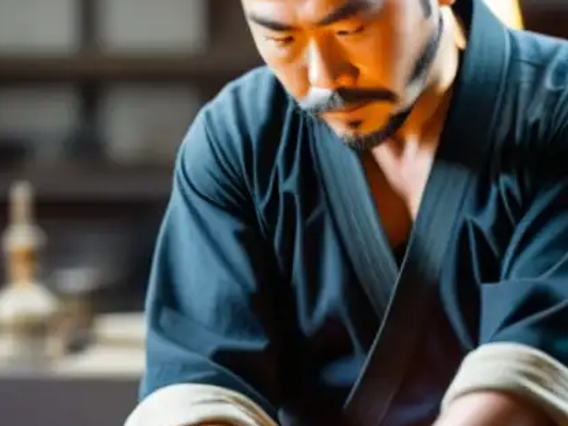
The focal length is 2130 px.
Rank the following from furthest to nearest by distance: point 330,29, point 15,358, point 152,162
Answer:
point 152,162, point 15,358, point 330,29

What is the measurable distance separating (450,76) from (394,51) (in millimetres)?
223

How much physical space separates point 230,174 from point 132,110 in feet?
17.7

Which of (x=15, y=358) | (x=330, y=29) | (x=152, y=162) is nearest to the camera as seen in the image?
(x=330, y=29)

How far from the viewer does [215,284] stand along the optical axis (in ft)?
7.91

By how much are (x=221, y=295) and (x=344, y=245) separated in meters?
0.15

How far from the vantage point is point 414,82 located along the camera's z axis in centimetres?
224

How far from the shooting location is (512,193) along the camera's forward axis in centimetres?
235

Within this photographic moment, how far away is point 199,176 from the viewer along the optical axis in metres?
2.47

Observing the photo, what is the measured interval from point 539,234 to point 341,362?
0.29 meters

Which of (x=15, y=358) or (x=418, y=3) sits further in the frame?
(x=15, y=358)

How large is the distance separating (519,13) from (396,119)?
6.05 ft

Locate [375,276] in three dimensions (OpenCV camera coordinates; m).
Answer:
(0.10, 0.07, 2.38)

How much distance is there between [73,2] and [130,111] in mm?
440

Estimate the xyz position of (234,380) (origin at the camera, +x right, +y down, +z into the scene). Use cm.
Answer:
(-5, 19, 237)

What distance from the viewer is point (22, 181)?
758 cm

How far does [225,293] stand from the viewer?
2403 millimetres

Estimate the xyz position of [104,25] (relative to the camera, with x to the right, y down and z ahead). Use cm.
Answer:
(-64, -67, 773)

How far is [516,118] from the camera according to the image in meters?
2.36

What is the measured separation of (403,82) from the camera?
7.30 ft

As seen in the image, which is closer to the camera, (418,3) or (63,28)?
(418,3)

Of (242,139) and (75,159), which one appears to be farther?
(75,159)

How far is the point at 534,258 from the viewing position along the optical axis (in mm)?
2294
